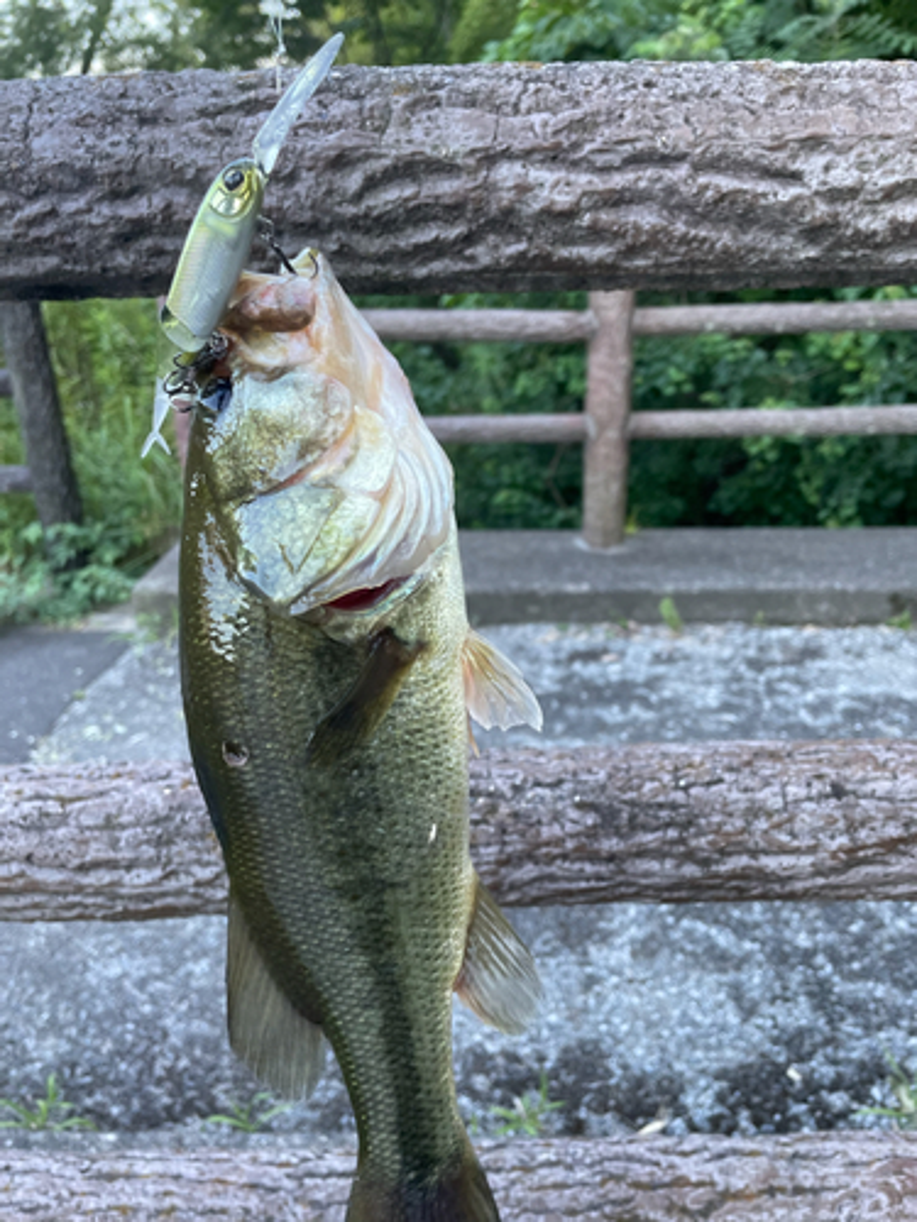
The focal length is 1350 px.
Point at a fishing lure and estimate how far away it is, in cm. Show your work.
Location: (226, 240)
Edge pixels: (143, 455), (338, 35)
Span in pixels = sqrt((338 - 143)**2 + (455 - 35)**2) = 463 px
Actual span ~ 13.5 cm
Distance from the camera = focal length * actual span / span in pixels = 1350 * 13.5 / 463 = 39.4 cm
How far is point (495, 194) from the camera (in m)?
0.53
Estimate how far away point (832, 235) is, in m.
0.53
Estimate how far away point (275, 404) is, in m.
0.44
